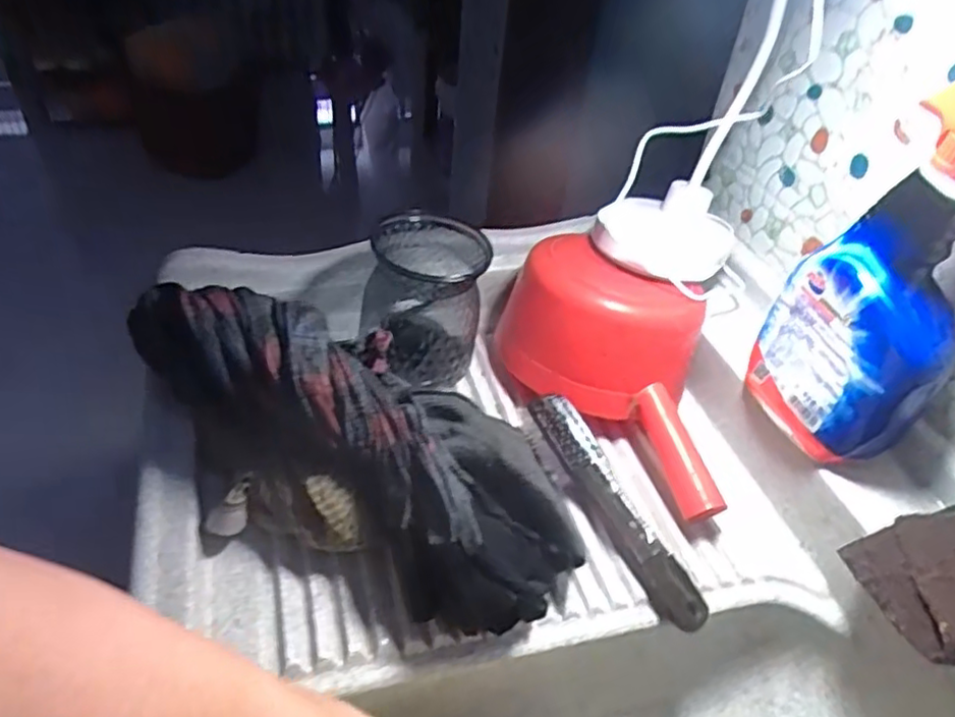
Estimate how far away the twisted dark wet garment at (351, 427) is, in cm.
45.1
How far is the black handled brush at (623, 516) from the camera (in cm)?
51.7
